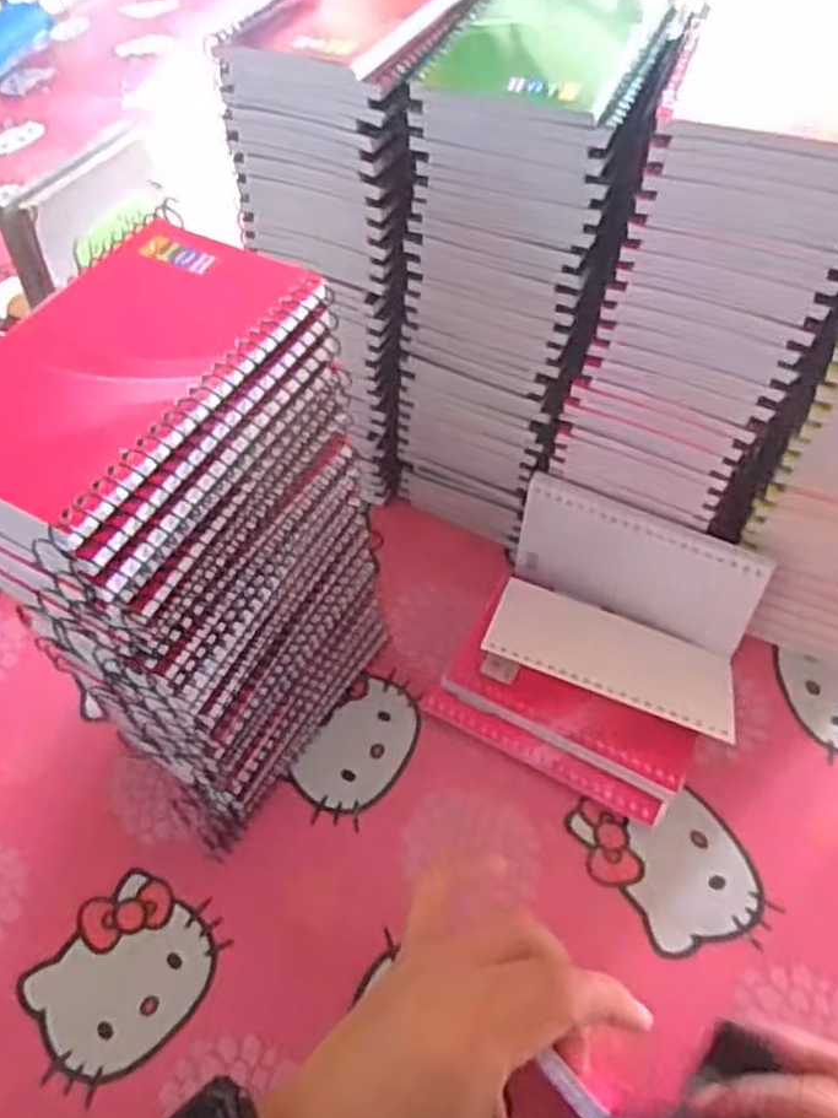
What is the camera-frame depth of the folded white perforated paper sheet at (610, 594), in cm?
47.1
